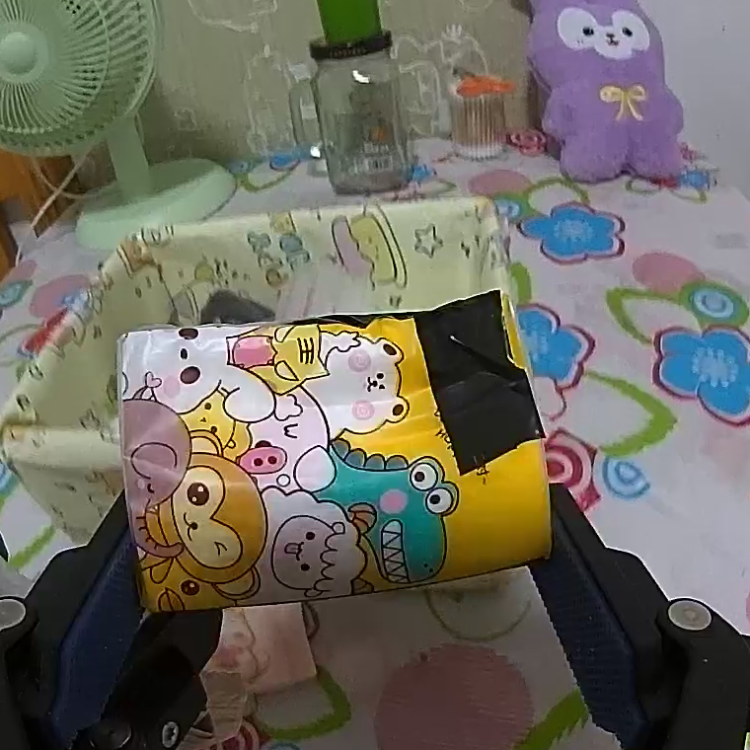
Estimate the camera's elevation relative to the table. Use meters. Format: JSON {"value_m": 0.228}
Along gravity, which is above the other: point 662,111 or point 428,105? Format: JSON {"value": "point 662,111"}
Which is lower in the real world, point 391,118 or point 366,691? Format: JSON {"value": "point 366,691"}
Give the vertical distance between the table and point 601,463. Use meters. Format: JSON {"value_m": 0.000}
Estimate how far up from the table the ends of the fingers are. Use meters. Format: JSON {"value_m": 0.122}
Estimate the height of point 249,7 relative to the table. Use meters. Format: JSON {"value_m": 0.172}
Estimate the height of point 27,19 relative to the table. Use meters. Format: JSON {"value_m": 0.232}
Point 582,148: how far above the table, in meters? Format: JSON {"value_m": 0.030}
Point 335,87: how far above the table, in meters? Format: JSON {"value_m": 0.103}
